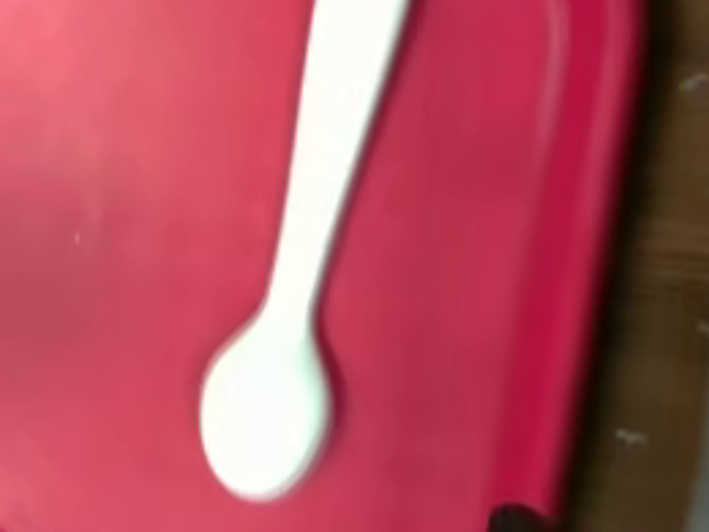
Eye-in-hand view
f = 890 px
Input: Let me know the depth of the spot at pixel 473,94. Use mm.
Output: 218 millimeters
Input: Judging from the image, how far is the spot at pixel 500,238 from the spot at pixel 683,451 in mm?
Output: 67 millimeters
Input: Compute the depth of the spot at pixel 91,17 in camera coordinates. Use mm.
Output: 232 millimeters
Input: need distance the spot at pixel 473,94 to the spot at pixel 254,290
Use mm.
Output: 76 millimeters
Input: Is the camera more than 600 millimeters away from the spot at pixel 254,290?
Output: No
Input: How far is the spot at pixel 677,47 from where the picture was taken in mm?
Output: 209 millimeters
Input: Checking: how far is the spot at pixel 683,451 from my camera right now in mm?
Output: 227 millimeters
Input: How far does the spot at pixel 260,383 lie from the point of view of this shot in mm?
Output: 240 millimeters
